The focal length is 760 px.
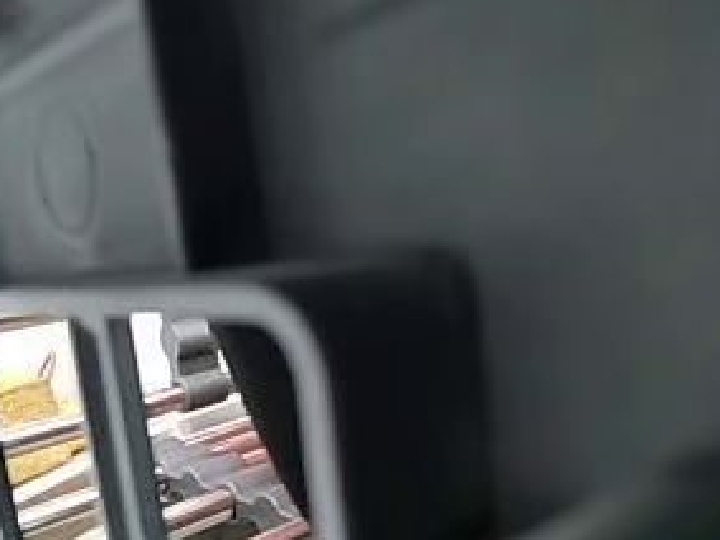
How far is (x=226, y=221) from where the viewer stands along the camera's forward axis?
0.226 feet

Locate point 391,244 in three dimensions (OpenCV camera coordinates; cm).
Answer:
(0.3, -0.2, 6.5)

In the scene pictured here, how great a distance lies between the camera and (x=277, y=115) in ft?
0.22

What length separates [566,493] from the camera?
56 mm

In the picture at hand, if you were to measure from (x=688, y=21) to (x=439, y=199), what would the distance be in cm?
2.0

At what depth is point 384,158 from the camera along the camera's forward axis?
6.4 cm

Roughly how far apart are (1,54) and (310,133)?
1.68 inches

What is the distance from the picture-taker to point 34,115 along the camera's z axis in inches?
3.60

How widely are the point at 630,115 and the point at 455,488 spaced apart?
0.03 metres

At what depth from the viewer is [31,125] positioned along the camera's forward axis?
0.303ft

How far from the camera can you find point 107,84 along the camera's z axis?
8.0 cm

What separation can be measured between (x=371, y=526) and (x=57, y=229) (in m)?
0.06

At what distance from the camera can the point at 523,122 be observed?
56 mm

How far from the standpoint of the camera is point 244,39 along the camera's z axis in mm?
66

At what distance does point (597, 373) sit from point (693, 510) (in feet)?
0.04

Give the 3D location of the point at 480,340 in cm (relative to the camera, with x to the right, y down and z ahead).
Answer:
(1.0, 0.6, 6.1)

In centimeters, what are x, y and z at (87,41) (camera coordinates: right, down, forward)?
(-2.7, -2.3, 8.0)
